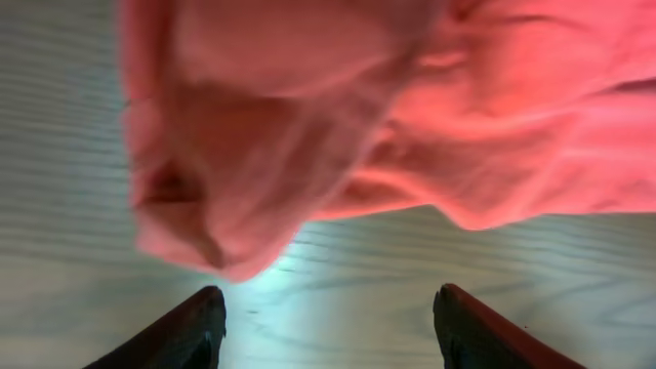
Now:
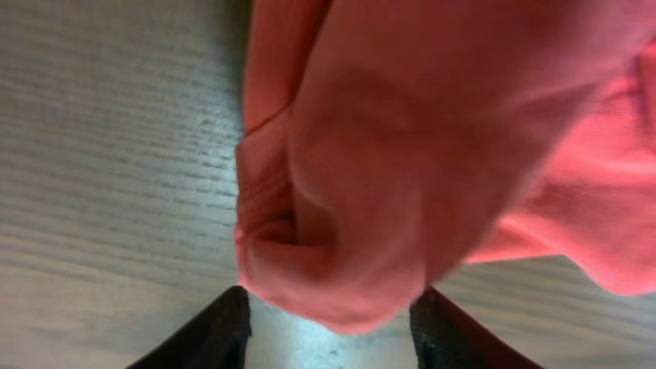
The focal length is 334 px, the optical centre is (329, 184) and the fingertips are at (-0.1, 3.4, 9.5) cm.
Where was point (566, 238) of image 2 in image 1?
[426, 188]
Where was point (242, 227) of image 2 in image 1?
[136, 193]
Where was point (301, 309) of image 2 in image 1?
[191, 259]
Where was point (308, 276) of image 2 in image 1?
[191, 227]
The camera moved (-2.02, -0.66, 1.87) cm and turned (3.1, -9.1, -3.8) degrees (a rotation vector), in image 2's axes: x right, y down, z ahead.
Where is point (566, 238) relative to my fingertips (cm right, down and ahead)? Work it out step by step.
Match in image 1: (426, 188)
Lens distortion: small
Without the rotation = (426, 188) rotated by (-3.1, 9.1, 3.8) degrees = (486, 216)
Parallax in x = 486 - 566 = -80 px
Pixels from centre = 486 - 329 = 157 px
Depth = (focal length × move right - pixels from centre × move ahead) / parallax = (334 × (-2.02) - 157 × 1.87) / (-80) = (-674.68 - 293.59) / (-80) = -968.27 / (-80) = 12.1 cm
Right of the camera = (x - centre x) × depth / focal length = (566 - 329) × 12.1 / 334 = 8.6 cm
Down from the camera = (y - centre y) × depth / focal length = (238 - 184) × 12.1 / 334 = 2.0 cm
Offset = (right, down, depth) - fingertips = (8.6, 2.0, 12.1) - (-0.1, 3.4, 9.5) = (8.7, -1.4, 2.6) cm
Would closing now pinch that exact spot? no
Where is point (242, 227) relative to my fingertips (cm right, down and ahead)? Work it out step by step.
Match in image 1: (136, 193)
Lens distortion: small
Without the rotation = (136, 193) rotated by (-3.1, 9.1, 3.8) degrees = (200, 200)
Parallax in x = 200 - 242 = -42 px
Pixels from centre = 200 - 329 = -129 px
Depth = (focal length × move right - pixels from centre × move ahead) / parallax = (334 × (-2.02) - (-129) × 1.87) / (-42) = (-674.68 - (-241.23)) / (-42) = -433.45 / (-42) = 10.3 cm
Right of the camera = (x - centre x) × depth / focal length = (242 - 329) × 10.3 / 334 = -2.7 cm
Down from the camera = (y - centre y) × depth / focal length = (227 - 184) × 10.3 / 334 = 1.3 cm
Offset = (right, down, depth) - fingertips = (-2.7, 1.3, 10.3) - (-0.1, 3.4, 9.5) = (-2.6, -2.1, 0.8) cm
Would closing now pinch that exact spot? no
